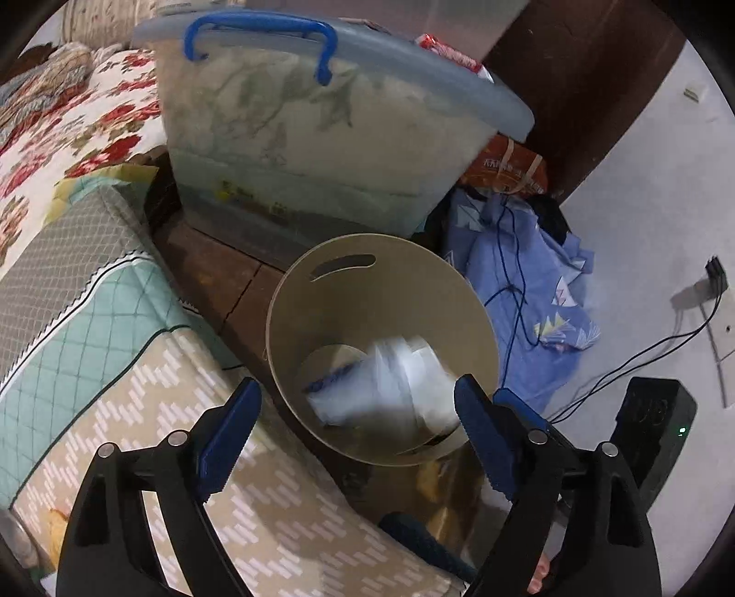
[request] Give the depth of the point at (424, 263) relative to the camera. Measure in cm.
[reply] 28.6 centimeters
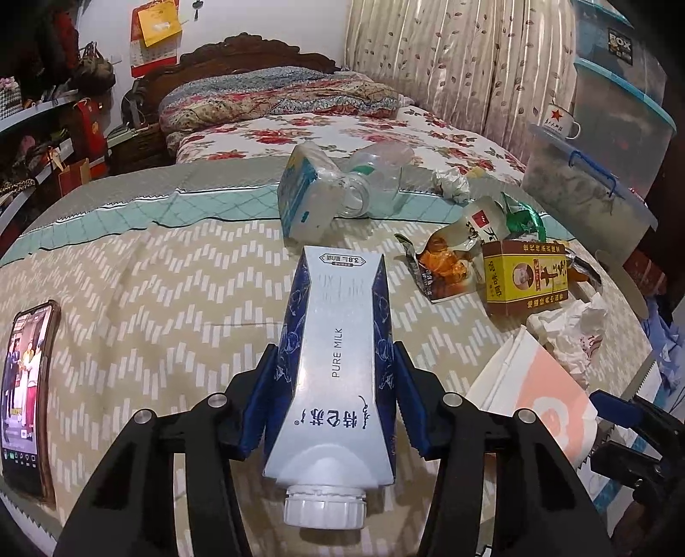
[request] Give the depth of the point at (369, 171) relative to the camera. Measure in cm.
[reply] 24.1 centimeters
